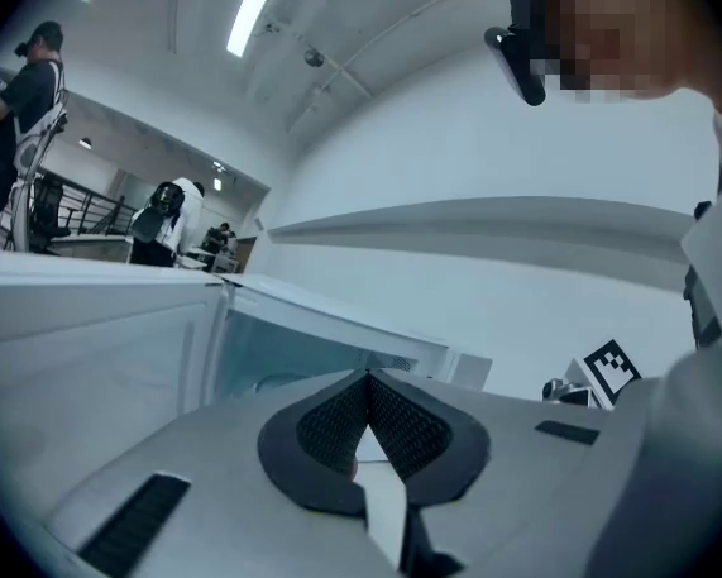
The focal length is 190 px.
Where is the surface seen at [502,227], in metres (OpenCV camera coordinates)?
(0.533, -0.227, 0.592)

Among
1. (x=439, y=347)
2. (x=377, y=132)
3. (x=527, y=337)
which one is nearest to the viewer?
(x=439, y=347)

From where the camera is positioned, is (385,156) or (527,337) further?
(385,156)

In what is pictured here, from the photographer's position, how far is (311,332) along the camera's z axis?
0.796 ft

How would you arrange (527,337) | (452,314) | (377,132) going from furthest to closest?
(377,132) → (452,314) → (527,337)

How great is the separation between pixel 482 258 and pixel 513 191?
0.861 ft

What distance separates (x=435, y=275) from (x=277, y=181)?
119.92 inches

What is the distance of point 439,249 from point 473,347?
1.379 feet

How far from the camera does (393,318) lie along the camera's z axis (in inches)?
33.49

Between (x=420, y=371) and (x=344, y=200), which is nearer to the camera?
(x=420, y=371)

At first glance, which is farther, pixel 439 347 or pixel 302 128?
pixel 302 128

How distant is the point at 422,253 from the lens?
2.729 ft

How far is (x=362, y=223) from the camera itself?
1.175 meters

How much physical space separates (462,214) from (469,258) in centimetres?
17.8

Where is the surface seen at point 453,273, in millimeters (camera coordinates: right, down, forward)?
(364, -57, 704)

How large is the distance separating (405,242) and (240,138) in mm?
3137

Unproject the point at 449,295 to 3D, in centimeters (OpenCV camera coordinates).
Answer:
(34.1, 2.7, 69.5)

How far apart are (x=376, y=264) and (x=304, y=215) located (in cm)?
100.6

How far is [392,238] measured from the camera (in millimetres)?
996

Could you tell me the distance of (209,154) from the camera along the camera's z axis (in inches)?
76.99

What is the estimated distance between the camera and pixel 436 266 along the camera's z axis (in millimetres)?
763

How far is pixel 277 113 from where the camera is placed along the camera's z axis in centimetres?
222.8

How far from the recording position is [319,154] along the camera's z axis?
2021 mm
